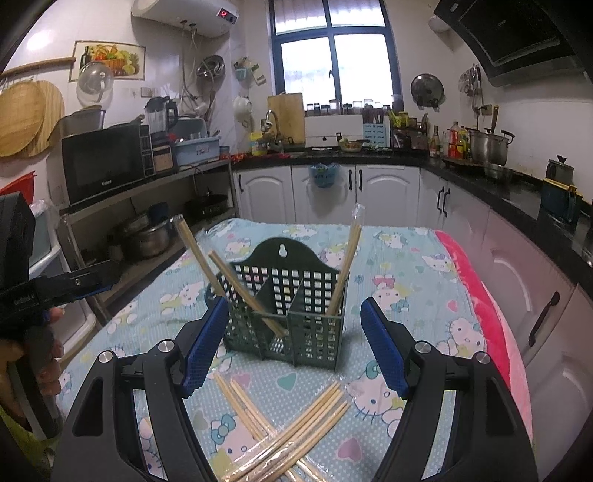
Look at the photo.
distance from camera to point x=142, y=236 ... 88.5 cm
distance from camera to point x=165, y=330 ... 34.8 cm
distance from camera to point x=234, y=322 ... 28.2 cm
distance from camera to point x=353, y=324 ... 34.6 cm
distance from camera to point x=411, y=276 ... 43.7 cm
distance from camera to point x=436, y=208 ... 94.2 cm
